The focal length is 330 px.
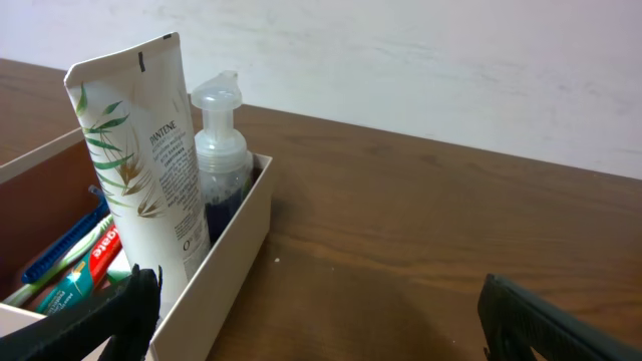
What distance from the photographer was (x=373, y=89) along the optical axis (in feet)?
1.740

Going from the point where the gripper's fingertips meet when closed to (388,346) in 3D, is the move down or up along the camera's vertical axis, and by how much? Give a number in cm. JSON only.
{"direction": "down", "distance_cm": 10.1}

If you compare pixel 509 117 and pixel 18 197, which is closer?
pixel 18 197

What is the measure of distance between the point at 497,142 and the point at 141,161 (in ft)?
1.753

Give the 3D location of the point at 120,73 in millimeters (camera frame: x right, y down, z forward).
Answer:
(-79, -42, 129)

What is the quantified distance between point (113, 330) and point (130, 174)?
0.259 ft

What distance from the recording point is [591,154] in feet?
1.663

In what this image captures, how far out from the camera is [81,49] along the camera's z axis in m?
0.627

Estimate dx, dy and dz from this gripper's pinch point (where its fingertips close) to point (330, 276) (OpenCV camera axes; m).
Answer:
(0.012, 0.059, 0.219)

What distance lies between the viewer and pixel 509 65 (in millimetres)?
463

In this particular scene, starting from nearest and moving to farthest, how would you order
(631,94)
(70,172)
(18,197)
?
1. (18,197)
2. (70,172)
3. (631,94)

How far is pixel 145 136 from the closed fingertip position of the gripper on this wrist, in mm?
106

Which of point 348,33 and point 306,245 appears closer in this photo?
point 306,245

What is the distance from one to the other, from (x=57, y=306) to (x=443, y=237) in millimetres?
370

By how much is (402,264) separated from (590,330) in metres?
0.284

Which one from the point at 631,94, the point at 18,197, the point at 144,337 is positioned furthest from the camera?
the point at 631,94

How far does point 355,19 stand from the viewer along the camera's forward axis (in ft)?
1.584

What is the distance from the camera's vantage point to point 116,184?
5.45 inches

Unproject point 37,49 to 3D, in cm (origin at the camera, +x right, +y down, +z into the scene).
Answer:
(-56.7, -26.2, 65.3)

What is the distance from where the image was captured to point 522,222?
1.380 ft

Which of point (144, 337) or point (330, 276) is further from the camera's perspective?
point (330, 276)

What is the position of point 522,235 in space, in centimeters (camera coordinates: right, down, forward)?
(25.2, 6.9, 39.9)

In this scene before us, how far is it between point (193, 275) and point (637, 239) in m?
0.538

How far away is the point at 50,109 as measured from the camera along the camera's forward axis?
52.0 cm

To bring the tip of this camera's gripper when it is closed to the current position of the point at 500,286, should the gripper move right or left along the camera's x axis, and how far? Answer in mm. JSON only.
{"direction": "right", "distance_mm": 48}

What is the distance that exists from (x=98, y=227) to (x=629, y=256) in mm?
593

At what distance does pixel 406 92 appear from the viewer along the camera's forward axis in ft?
1.702
